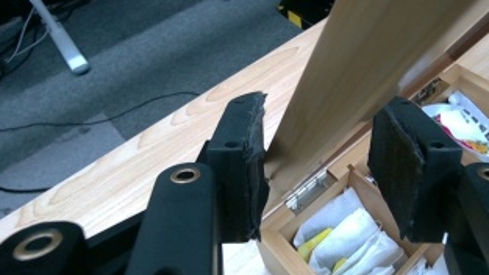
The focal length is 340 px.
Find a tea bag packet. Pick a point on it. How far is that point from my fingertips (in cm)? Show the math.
Where the fingertips would meet: at (326, 149), depth ~ 11.2 cm
Tea bag packet: at (356, 228), depth ~ 23.7 cm
Forward = object depth - fingertip depth = 23.7 - 11.2 = 12.5 cm
Right of the fingertips ~ 3.4 cm
Down from the fingertips ~ 6.3 cm
Distance = sqrt(forward**2 + right**2 + down**2) = sqrt(12.5**2 + 3.4**2 + 6.3**2) = 14.4 cm
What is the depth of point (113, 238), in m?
0.07
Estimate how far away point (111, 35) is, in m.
1.60
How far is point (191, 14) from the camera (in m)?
1.67
